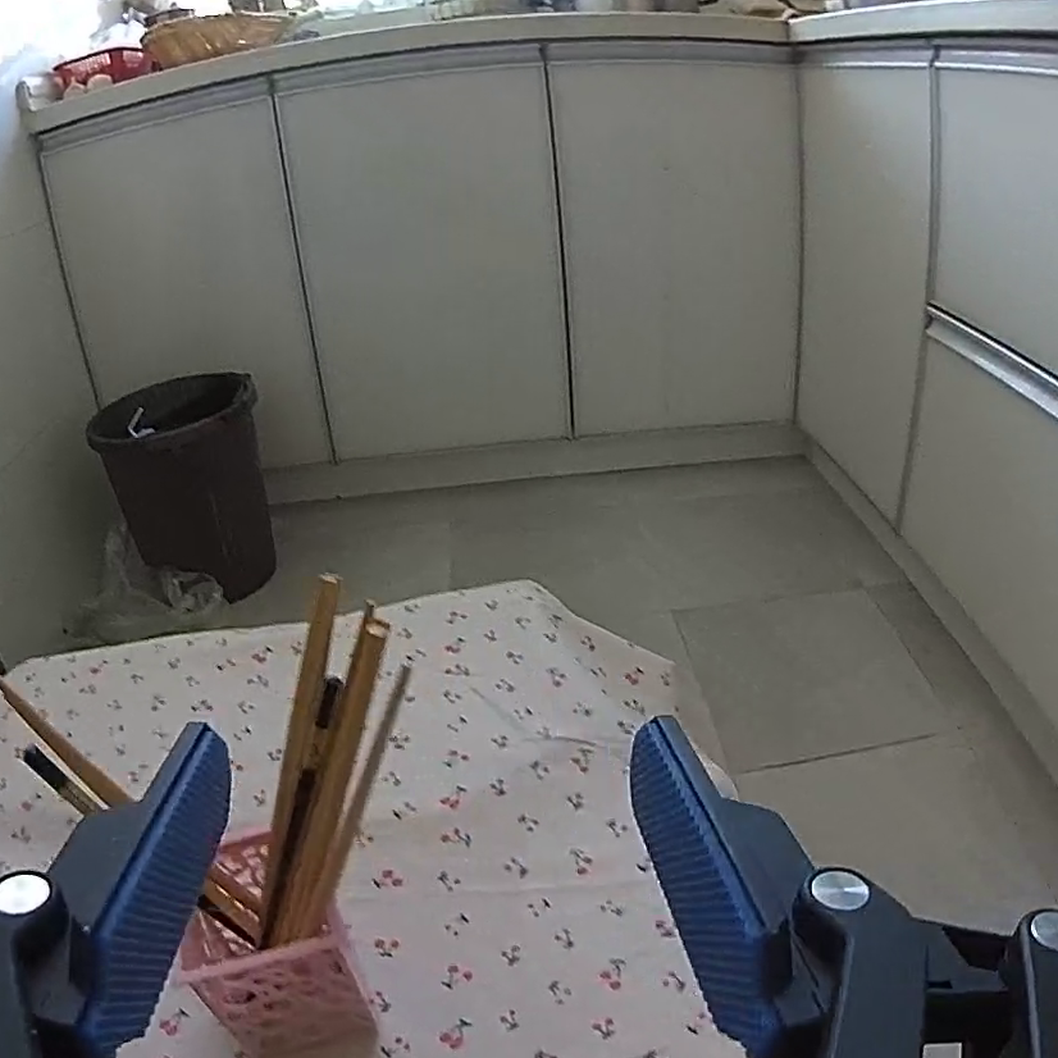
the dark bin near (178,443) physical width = 0.210 m
